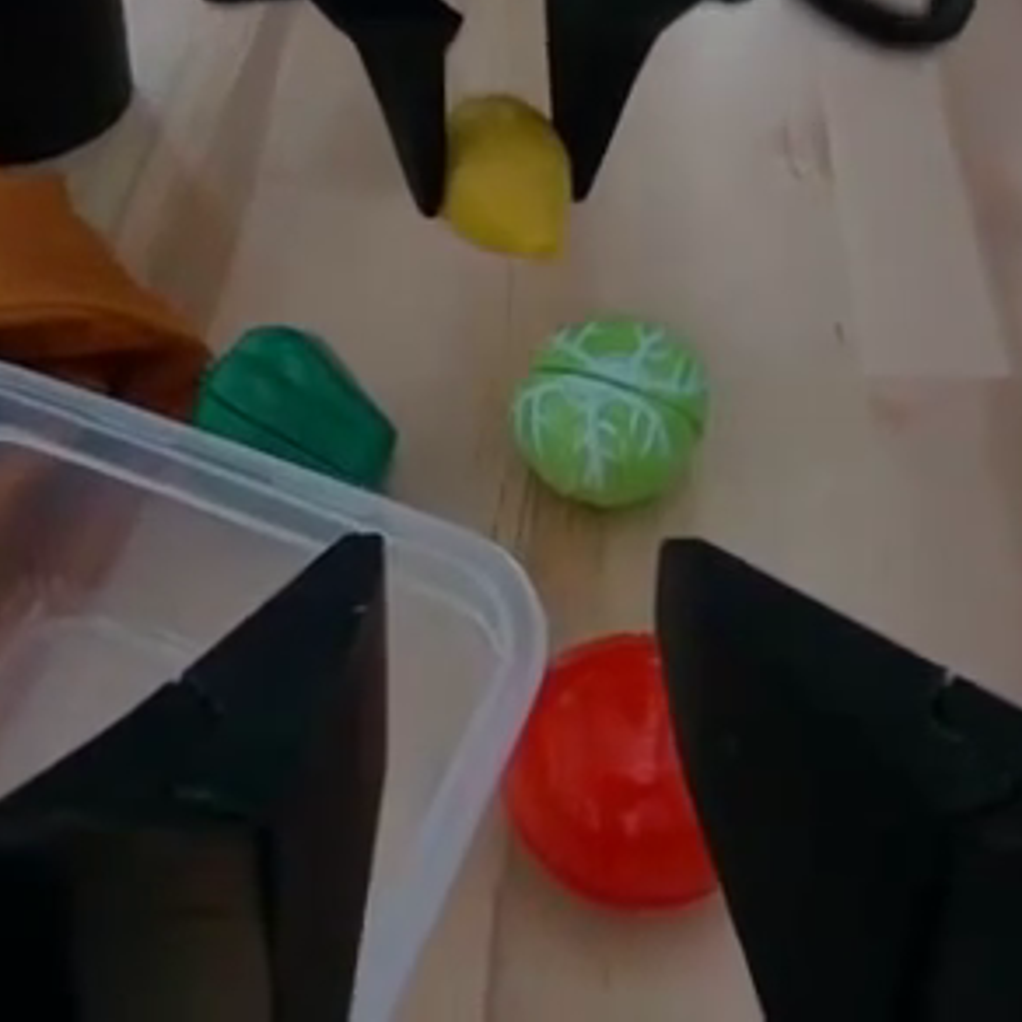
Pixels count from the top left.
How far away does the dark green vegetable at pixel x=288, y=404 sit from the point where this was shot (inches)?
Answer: 11.6 in
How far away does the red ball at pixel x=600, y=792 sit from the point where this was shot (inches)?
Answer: 8.6 in
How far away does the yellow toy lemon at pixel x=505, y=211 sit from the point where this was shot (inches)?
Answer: 12.6 in
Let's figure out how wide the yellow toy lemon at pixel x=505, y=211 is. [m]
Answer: 0.034 m
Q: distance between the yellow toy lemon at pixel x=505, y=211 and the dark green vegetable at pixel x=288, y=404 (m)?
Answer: 0.083 m
